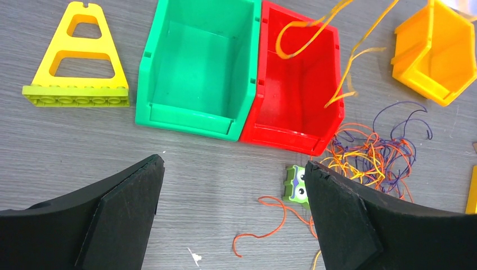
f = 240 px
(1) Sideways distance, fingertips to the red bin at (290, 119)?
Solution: That's 8.3 centimetres to the right.
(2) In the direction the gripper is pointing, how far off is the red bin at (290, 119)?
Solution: Around 17.4 centimetres to go.
